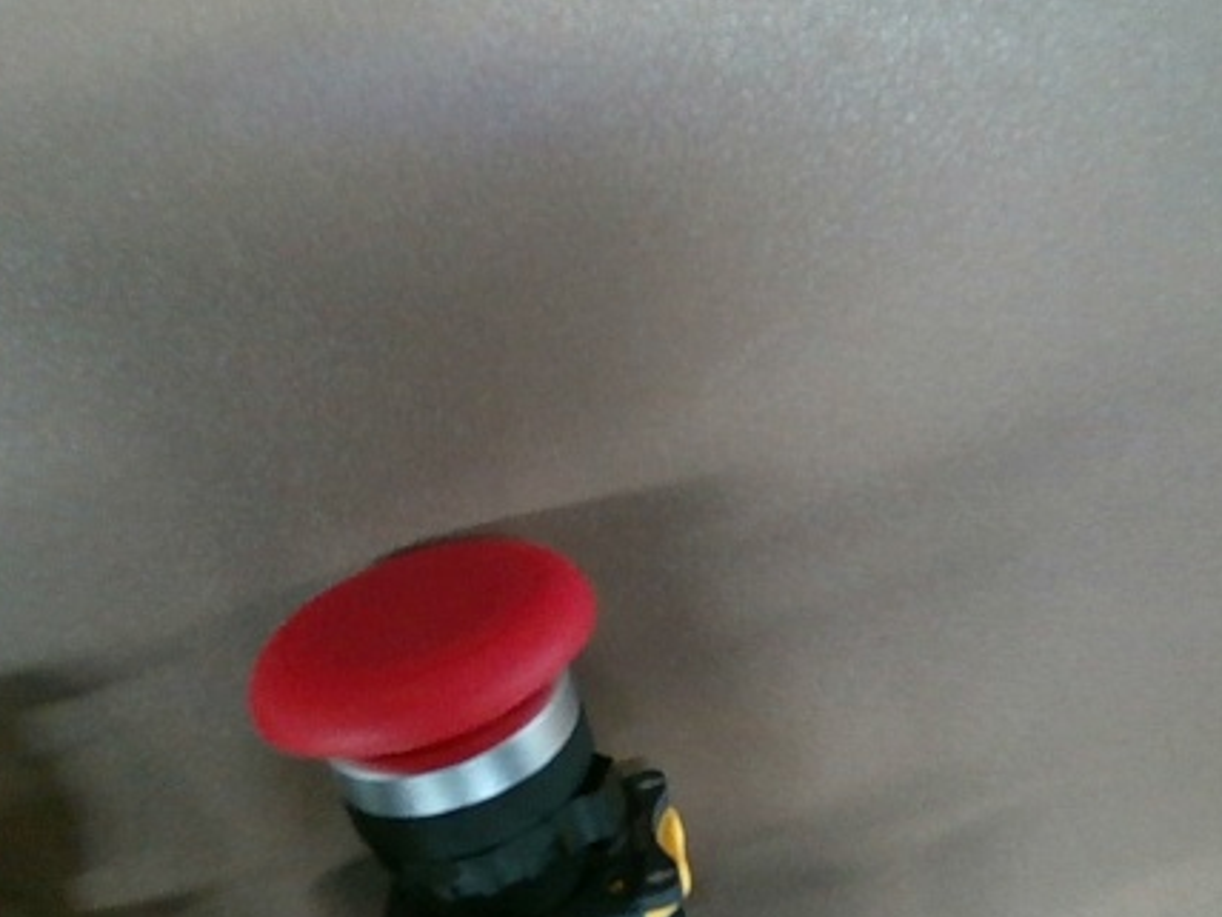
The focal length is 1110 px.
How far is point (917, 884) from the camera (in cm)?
16.5
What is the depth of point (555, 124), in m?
0.12
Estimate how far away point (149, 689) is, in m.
0.15
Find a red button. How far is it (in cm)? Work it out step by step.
Pixel: (443, 647)
Edge pixels: (267, 738), (583, 579)
Size in the image = sqrt((583 - 267)^2 + (738 - 579)^2) = 354 px
Real size: about 4.0 cm
Depth = focal length * real size / size in the image = 1110 * 4.0 / 354 = 12.5 cm
